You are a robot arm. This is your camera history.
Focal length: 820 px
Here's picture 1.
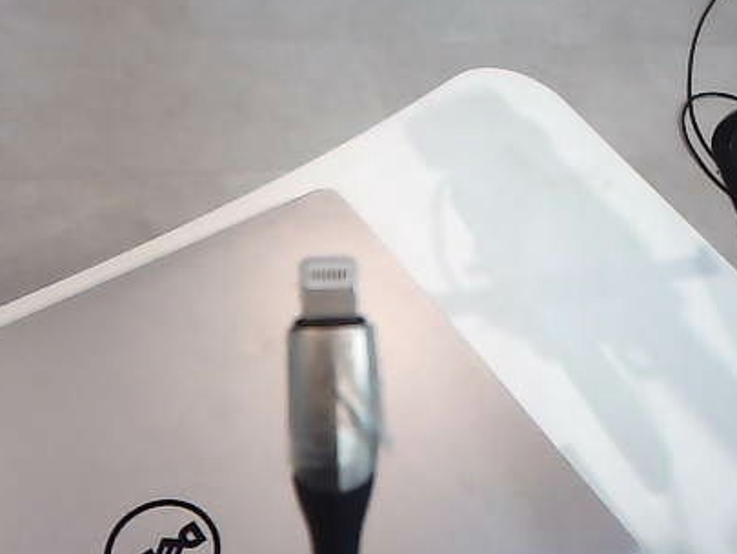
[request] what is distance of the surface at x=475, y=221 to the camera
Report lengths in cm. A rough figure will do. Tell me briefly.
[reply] It's about 46 centimetres away.
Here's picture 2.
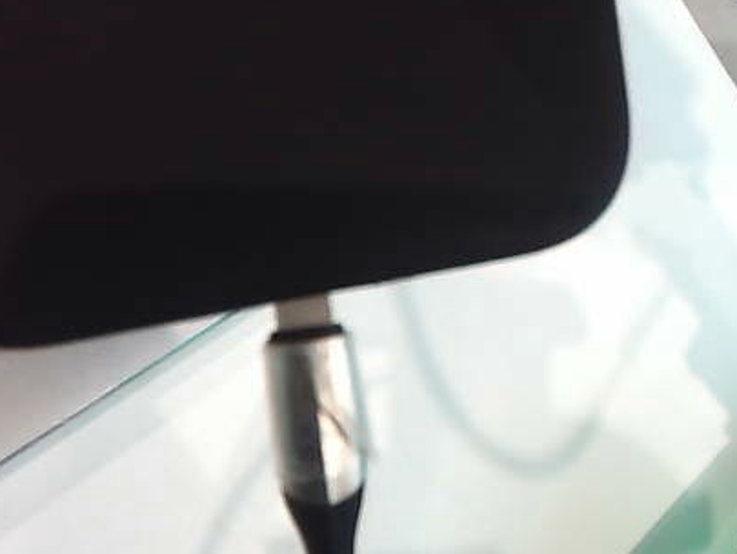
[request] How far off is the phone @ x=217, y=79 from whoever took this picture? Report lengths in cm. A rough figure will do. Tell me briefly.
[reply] Maybe 8 centimetres.
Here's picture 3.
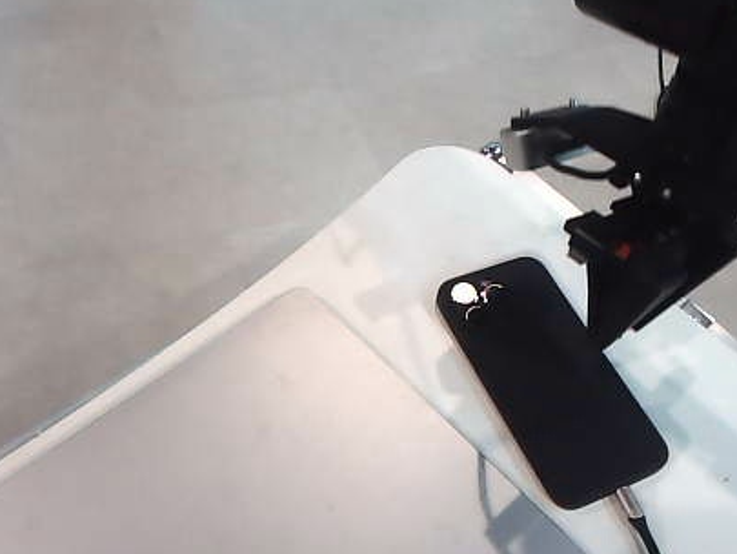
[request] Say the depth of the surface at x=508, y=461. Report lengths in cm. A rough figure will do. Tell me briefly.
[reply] It's roughly 47 centimetres from the lens.
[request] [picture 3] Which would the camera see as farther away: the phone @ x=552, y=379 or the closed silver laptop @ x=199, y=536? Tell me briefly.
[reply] The phone is the more distant one.
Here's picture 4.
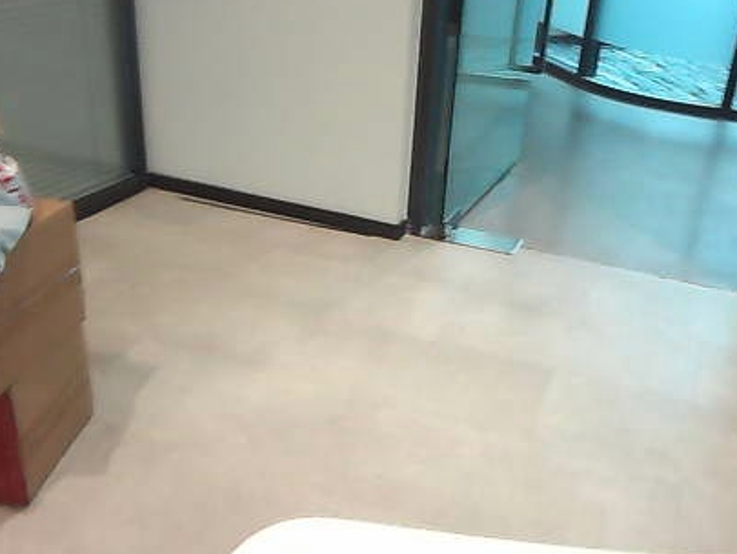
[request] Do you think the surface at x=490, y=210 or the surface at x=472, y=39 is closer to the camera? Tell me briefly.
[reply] That's the surface at x=472, y=39.
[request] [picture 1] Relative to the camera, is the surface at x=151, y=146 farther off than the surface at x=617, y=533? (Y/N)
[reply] Y
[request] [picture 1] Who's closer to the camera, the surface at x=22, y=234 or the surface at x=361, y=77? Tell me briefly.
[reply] It looks like the surface at x=22, y=234 is nearer.
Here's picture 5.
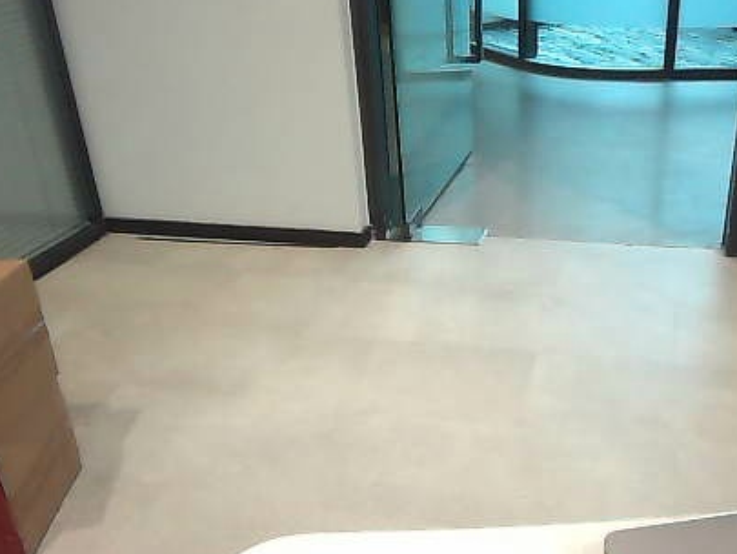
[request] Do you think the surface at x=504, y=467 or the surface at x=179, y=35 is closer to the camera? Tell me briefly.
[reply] The surface at x=504, y=467 is the nearer one.
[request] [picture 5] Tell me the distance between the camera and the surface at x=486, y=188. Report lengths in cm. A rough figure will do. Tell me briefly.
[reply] Roughly 305 centimetres from the viewpoint.
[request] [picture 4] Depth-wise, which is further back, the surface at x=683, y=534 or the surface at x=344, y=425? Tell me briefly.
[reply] The surface at x=344, y=425 is deeper.
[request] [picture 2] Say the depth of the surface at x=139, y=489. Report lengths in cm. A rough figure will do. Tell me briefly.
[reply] Looks like 25 centimetres.
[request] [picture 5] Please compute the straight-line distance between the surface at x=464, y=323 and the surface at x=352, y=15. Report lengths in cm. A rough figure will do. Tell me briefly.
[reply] It comes to 93 centimetres.
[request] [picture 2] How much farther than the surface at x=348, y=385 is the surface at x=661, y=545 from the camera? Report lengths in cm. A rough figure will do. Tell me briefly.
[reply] By about 22 centimetres.
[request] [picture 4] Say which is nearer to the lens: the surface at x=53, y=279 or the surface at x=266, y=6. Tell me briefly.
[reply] The surface at x=53, y=279 is nearer.
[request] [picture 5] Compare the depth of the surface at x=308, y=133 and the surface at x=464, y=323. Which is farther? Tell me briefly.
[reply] I'd go with the surface at x=308, y=133.
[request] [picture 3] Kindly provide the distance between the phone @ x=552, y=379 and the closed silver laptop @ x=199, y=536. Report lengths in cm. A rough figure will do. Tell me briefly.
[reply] Best guess: 22 centimetres.
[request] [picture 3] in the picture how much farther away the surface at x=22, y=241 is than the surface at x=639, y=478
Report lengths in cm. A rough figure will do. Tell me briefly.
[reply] 89 centimetres farther.
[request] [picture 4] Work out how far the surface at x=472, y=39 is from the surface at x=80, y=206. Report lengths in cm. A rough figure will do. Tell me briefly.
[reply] Close to 132 centimetres.
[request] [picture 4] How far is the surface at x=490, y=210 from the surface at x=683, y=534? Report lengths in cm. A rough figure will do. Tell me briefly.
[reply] Around 163 centimetres, point to point.
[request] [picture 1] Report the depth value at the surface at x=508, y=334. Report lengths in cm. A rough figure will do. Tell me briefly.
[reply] Looks like 42 centimetres.
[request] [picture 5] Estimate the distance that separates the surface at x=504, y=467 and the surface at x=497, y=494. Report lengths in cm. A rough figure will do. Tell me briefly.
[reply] That's roughly 8 centimetres.
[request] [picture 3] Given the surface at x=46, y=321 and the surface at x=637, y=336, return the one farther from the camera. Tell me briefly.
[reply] Farther: the surface at x=46, y=321
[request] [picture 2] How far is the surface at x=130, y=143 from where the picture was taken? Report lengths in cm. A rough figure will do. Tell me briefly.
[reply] About 8 centimetres from the camera.
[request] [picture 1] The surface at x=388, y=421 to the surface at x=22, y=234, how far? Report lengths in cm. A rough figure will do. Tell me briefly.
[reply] I'd say 97 centimetres.
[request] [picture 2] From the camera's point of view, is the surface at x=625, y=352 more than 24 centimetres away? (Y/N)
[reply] Y
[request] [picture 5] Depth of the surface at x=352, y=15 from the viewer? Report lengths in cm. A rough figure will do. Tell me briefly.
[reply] The depth is 235 centimetres.
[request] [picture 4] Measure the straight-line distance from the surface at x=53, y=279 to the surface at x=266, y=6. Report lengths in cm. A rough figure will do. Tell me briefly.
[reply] Roughly 135 centimetres in a straight line.
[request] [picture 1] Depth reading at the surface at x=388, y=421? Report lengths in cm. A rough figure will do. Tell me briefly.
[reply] 35 centimetres.
